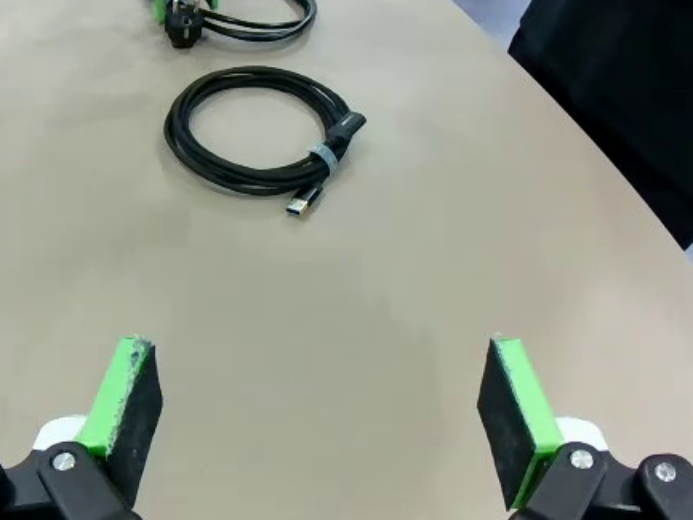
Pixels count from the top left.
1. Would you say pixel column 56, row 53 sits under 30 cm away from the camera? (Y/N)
N
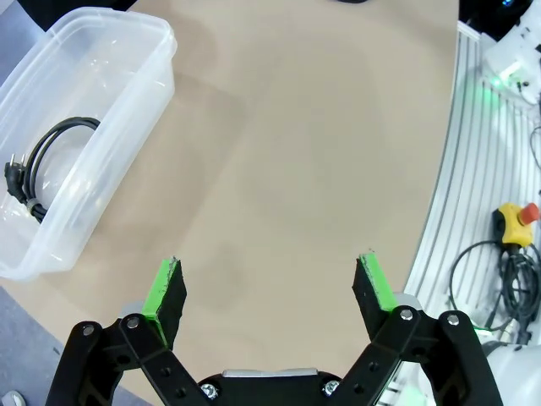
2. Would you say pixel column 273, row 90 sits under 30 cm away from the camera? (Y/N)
N
